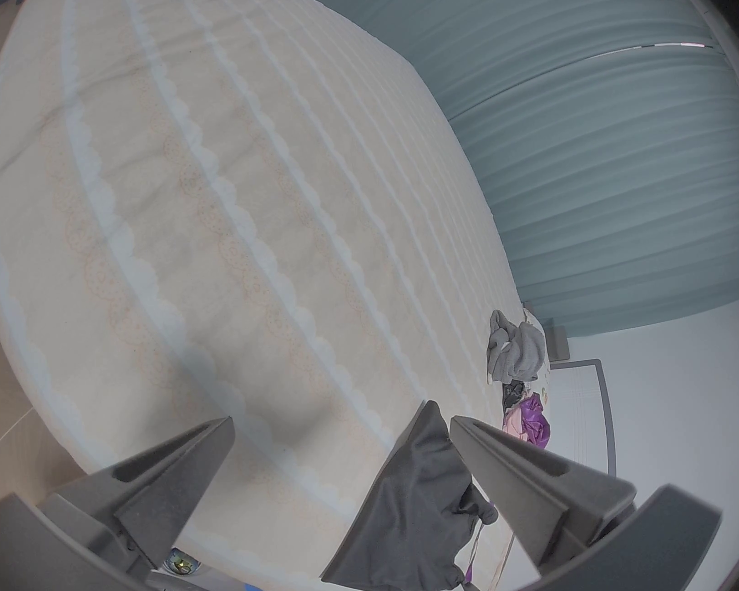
What depth does the camera see the spot at (x=405, y=170) at?
A) 377 millimetres
B) 132 millimetres
C) 636 millimetres
D) 223 millimetres
-> A) 377 millimetres
How much distance separates the camera from the spot at (x=301, y=418)?
A) 149 millimetres
B) 267 millimetres
-> A) 149 millimetres
What's the straight distance from the spot at (x=301, y=418) over to the spot at (x=405, y=170)?
A) 391 millimetres
B) 766 millimetres
-> A) 391 millimetres
Need to know the nearer one: the spot at (x=193, y=329) or the spot at (x=488, y=270).
A) the spot at (x=488, y=270)
B) the spot at (x=193, y=329)
-> B) the spot at (x=193, y=329)
Camera-to-spot at (x=275, y=278) range?
A) 22 millimetres
B) 82 millimetres
C) 42 millimetres
D) 159 millimetres
-> D) 159 millimetres
Estimate how far from the lens the spot at (x=487, y=165) is.
A) 717 millimetres
B) 1275 millimetres
-> B) 1275 millimetres
Looking at this photo, what's the depth of the spot at (x=412, y=338)?
A) 84 millimetres
B) 46 millimetres
C) 276 millimetres
D) 152 millimetres
-> C) 276 millimetres
